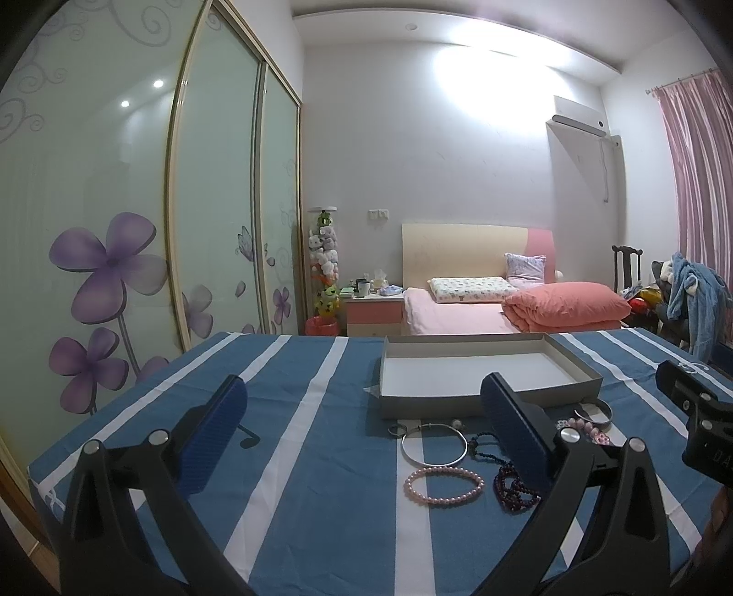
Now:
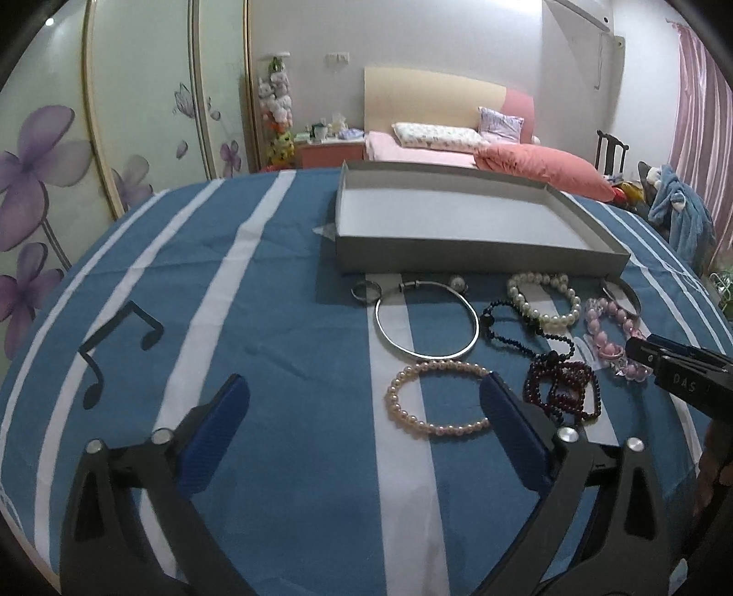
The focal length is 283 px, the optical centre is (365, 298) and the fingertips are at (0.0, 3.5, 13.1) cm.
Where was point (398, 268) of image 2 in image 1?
[419, 415]
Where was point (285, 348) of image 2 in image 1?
[345, 458]
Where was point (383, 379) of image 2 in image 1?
[403, 476]
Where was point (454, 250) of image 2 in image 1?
[459, 402]
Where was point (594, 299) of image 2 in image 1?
[563, 420]
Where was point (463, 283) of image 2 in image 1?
[461, 424]
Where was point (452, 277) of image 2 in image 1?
[453, 420]
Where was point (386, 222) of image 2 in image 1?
[414, 385]
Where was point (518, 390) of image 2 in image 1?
[489, 483]
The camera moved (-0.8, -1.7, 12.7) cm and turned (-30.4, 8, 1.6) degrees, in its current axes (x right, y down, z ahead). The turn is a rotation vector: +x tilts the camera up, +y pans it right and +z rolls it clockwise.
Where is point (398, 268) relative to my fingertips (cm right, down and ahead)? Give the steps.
In image 1: (419, 415)
Lens distortion: too large to triangulate
Depth ≈ 21.6 cm
Right of the camera = (x − centre x) × depth ÷ focal length = (398 − 365) × 21.6 ÷ 283 = 2.5 cm
Down from the camera = (y − centre y) × depth ÷ focal length = (268 − 298) × 21.6 ÷ 283 = -2.3 cm
From the fingertips = (right, down, depth) − fingertips = (2.5, -2.3, 21.6) − (0.0, 3.5, 13.1) = (2.5, -5.8, 8.5) cm
If I closed now, would that point be between the fingertips? no
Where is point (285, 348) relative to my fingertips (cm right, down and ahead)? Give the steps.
In image 1: (345, 458)
Lens distortion: too large to triangulate
Depth ≈ 16.7 cm
Right of the camera ≈ -4.9 cm
Down from the camera ≈ 3.1 cm
From the fingertips = (right, down, depth) − fingertips = (-4.9, 3.1, 16.7) − (0.0, 3.5, 13.1) = (-4.9, -0.4, 3.6) cm
If I closed now, would that point be between the fingertips? no
